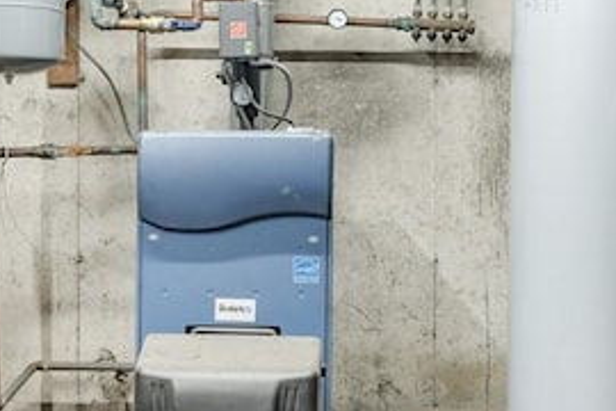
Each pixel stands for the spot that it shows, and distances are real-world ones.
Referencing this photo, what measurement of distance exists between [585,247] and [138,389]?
111cm

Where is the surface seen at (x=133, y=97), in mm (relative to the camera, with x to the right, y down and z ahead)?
(-546, -342, 2715)

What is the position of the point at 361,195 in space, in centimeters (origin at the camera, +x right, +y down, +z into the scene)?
(17, -3, 274)

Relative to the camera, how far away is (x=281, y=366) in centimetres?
147

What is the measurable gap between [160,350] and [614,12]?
1252 mm

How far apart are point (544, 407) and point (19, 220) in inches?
66.0

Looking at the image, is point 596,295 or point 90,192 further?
point 90,192

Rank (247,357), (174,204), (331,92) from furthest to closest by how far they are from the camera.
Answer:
(331,92) → (174,204) → (247,357)

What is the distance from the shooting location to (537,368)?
2.12 metres

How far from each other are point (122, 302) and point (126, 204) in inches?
12.2

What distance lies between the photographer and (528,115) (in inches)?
82.7

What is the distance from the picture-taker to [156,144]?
73.3 inches

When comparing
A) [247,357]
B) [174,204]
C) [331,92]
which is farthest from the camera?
[331,92]

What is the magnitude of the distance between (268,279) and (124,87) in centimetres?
109

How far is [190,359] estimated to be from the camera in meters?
1.51

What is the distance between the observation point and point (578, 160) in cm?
201

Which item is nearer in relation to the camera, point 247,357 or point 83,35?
point 247,357

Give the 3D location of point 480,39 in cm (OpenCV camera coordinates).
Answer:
(55, -52, 270)

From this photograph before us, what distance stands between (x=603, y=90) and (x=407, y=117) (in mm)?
825

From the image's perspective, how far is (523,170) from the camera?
2.13 metres

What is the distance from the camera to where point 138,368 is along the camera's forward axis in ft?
4.86

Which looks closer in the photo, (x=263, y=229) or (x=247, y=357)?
(x=247, y=357)

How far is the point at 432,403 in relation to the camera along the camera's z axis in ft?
9.12
